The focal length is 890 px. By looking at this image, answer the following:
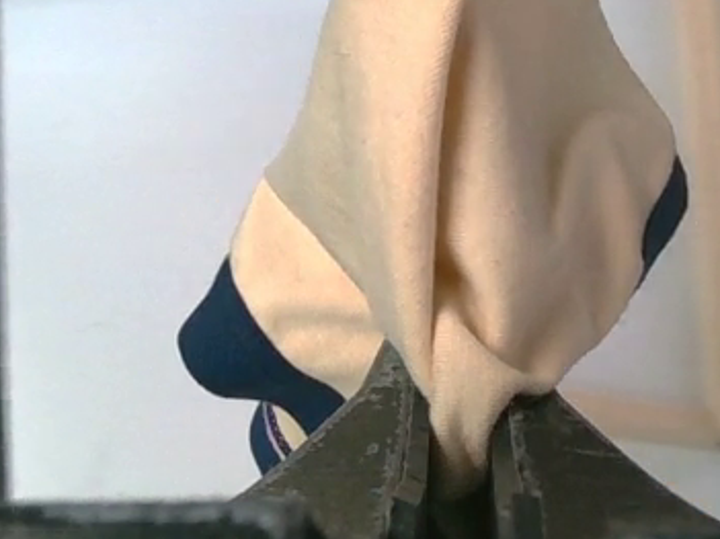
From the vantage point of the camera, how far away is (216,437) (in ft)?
1.32

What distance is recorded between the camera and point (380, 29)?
10.3 centimetres

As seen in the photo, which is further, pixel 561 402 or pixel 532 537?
pixel 561 402

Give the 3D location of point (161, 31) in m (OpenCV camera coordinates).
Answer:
(-0.110, -0.135, 0.512)

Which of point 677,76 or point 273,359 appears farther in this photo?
point 677,76

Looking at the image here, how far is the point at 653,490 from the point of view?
0.08 meters

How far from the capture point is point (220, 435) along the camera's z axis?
0.40m

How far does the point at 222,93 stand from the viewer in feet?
1.62

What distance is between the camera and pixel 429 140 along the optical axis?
0.10 meters

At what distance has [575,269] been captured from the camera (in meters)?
0.11

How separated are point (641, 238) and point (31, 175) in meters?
0.40

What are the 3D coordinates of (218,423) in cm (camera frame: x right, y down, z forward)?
(-6.1, 6.8, 40.6)

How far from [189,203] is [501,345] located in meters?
0.37

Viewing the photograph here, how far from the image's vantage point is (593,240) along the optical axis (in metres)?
0.11

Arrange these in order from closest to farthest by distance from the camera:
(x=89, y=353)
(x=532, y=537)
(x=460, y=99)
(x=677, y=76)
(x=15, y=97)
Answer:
(x=532, y=537), (x=460, y=99), (x=89, y=353), (x=15, y=97), (x=677, y=76)

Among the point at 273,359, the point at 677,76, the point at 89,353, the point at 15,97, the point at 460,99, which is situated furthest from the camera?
the point at 677,76

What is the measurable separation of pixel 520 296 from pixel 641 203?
1.20 inches

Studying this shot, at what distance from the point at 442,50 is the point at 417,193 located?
1.6 cm

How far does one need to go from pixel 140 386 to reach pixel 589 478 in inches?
13.90

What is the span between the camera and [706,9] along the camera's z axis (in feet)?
1.76

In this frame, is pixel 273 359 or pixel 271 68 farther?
pixel 271 68

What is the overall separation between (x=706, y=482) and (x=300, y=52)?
12.54 inches

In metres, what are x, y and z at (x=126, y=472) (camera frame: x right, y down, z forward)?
(-0.097, 0.086, 0.394)
